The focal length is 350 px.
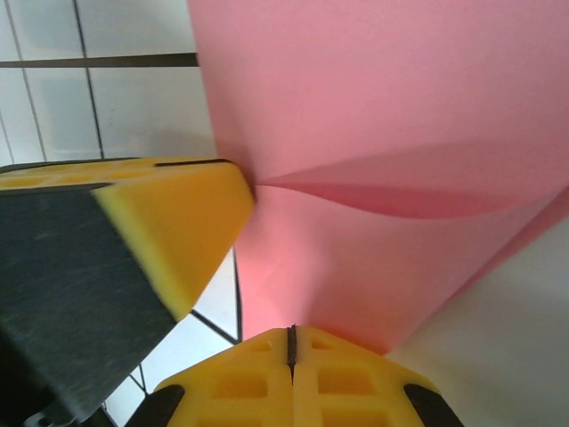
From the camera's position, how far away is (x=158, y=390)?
0.205ft

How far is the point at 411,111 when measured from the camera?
68 mm

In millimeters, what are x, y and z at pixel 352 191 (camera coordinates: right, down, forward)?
(16, -5, 82)

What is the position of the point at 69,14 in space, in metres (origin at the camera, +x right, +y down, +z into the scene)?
(-0.096, -0.089, 0.157)

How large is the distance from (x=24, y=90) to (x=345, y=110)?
0.818ft

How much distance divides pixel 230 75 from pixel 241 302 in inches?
2.96

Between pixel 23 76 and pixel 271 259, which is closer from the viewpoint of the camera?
pixel 271 259

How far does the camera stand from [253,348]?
0.256ft

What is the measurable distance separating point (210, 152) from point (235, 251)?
0.034 m

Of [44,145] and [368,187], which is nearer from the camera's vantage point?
[368,187]

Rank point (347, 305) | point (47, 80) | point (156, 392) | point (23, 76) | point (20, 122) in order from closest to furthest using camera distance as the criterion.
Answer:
point (156, 392)
point (347, 305)
point (47, 80)
point (23, 76)
point (20, 122)

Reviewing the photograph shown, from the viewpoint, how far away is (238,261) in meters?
0.120

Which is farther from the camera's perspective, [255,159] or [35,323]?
[255,159]

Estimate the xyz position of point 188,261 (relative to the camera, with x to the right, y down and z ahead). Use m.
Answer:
(-0.023, 0.011, 0.082)

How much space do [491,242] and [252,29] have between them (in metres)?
0.074

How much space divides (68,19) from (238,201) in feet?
0.441

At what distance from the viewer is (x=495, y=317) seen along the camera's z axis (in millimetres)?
67

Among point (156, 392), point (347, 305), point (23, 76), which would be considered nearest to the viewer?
point (156, 392)

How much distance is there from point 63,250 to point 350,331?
2.77 inches

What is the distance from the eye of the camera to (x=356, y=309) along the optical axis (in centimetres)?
9.0

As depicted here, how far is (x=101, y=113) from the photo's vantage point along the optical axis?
0.162m

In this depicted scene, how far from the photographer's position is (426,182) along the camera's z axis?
0.070 m

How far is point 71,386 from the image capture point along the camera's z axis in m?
0.076
